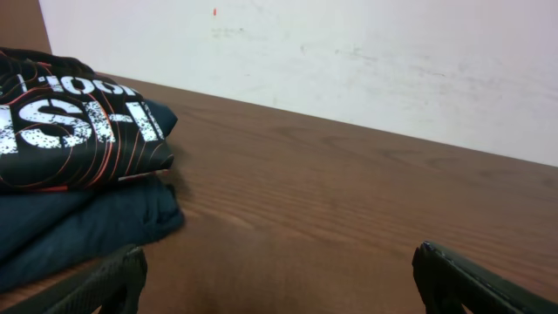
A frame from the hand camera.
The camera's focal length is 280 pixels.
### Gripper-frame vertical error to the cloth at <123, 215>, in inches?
Go 3.2 inches down.

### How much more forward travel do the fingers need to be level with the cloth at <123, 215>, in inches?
Around 5.1 inches forward.

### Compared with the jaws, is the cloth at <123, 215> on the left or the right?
Left.

